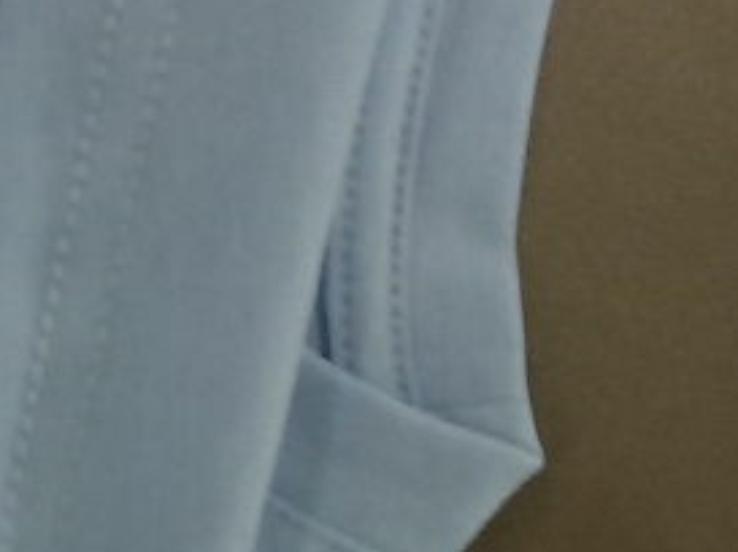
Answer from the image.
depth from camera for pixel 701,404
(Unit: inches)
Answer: approximately 6.5 inches
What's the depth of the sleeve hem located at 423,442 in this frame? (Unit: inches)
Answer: approximately 5.9 inches
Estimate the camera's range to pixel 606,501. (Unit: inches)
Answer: approximately 6.3 inches
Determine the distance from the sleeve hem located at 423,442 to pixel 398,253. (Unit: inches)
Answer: approximately 0.9 inches
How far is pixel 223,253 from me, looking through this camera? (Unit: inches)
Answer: approximately 5.7 inches
